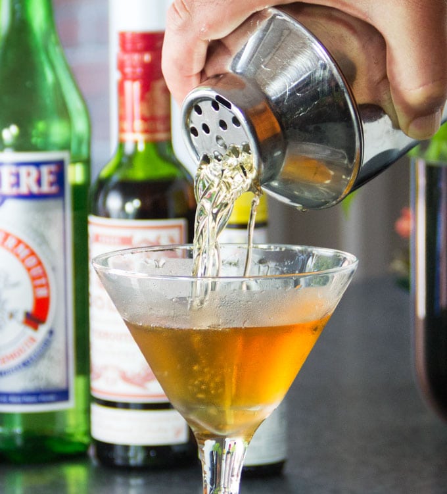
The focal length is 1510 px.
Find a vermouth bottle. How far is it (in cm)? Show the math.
Position in the image: (121, 223)
Endpoints: (131, 467), (141, 13)
Span in the image = √((141 - 131)² + (467 - 13)²) = 454 px
Actual span ≈ 24.5 cm
Distance from the camera = focal length × actual span / span in the image = 1510 × 24.5 / 454 = 81.5 cm
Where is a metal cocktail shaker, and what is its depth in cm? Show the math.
Position in the image: (298, 104)
Endpoints: (206, 67), (411, 146)
Span in the image = √((411 - 206)² + (146 - 67)²) = 220 px
Actual span ≈ 9.7 cm
Distance from the camera = focal length × actual span / span in the image = 1510 × 9.7 / 220 = 66.6 cm
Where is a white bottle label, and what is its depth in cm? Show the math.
Position in the image: (106, 321)
Endpoints: (126, 442), (128, 221)
Span in the image = √((128 - 126)² + (442 - 221)²) = 221 px
Actual span ≈ 11.9 cm
Distance from the camera = focal length × actual span / span in the image = 1510 × 11.9 / 221 = 81.3 cm
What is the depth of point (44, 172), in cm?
83.0
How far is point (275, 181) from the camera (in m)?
0.686
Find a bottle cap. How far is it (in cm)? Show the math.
Position in the image: (246, 208)
Endpoints: (230, 216), (266, 204)
Span in the image = √((266 - 230)² + (216 - 204)²) = 38 px
Actual span ≈ 2.0 cm
Distance from the camera = focal length × actual span / span in the image = 1510 × 2.0 / 38 = 79.5 cm
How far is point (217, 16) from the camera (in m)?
0.675
